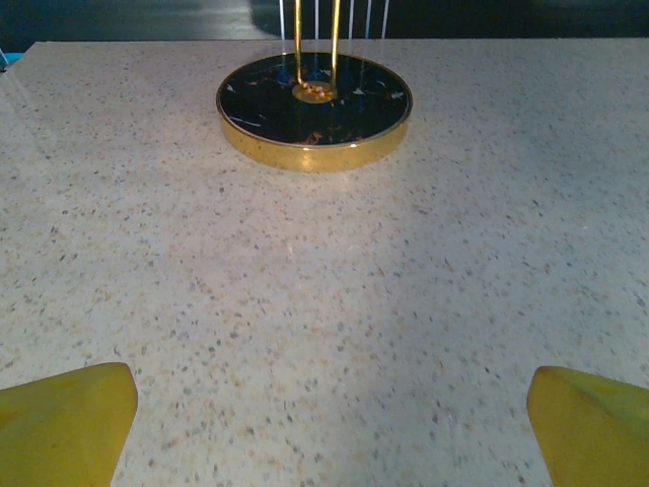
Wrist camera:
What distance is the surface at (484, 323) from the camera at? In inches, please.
8.0 inches

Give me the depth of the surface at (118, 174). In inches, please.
10.9 inches

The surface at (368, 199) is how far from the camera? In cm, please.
26.4 centimetres

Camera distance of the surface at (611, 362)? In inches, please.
7.5 inches

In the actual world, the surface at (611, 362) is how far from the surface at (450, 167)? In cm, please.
15.7 centimetres

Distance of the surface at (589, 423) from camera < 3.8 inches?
Yes

